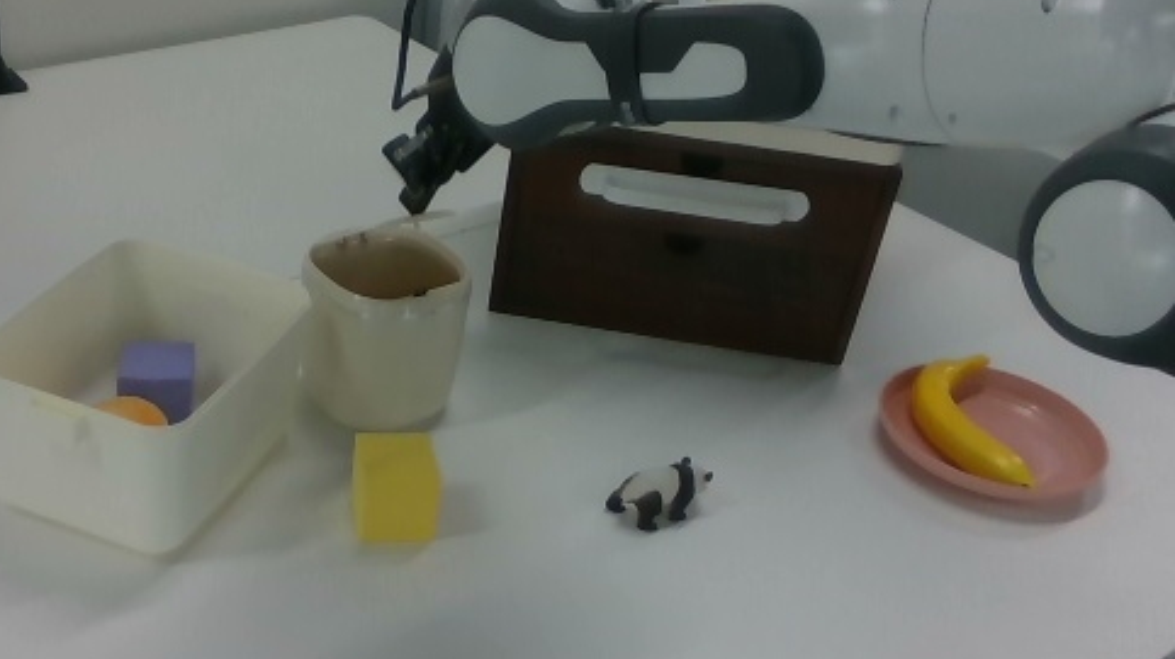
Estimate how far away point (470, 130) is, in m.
1.089
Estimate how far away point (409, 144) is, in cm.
111.1
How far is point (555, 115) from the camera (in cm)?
87.5
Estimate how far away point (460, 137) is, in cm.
112.0
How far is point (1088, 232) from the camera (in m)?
0.620
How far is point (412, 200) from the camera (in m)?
1.193
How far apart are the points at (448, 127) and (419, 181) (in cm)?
6.2
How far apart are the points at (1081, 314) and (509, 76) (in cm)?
36.5
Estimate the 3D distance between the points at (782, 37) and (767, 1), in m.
0.025
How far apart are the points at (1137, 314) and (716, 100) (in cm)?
25.5
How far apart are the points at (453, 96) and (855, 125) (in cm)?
36.5
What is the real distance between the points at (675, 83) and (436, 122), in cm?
31.8
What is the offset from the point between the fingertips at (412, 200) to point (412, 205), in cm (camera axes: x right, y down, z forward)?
0.0, 0.6, -1.4
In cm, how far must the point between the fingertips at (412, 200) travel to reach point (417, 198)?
2.0
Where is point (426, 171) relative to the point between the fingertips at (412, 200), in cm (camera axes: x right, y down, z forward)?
1.1, -1.7, -4.7
